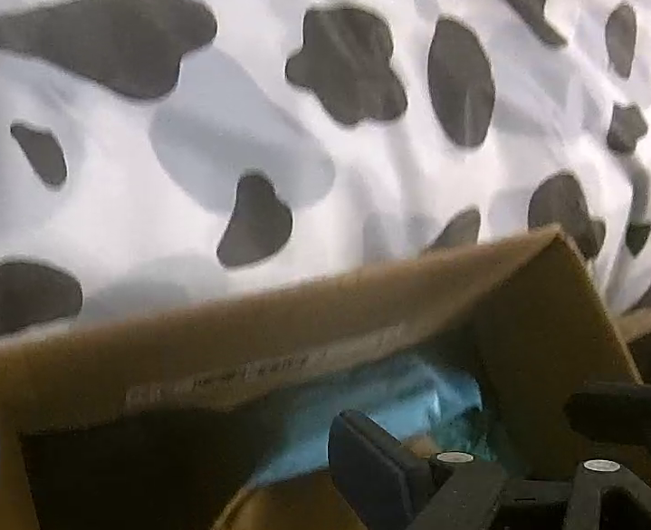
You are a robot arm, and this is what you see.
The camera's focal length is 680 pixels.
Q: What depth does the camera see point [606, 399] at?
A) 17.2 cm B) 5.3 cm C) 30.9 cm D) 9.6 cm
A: A)
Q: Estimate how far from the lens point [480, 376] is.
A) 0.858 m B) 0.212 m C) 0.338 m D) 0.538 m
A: C)
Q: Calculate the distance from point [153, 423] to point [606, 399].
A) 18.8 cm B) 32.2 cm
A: A)
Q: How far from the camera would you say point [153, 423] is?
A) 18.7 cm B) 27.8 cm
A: B)
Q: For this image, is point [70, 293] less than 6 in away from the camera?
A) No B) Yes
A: A)
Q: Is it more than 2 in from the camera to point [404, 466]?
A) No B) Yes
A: B)
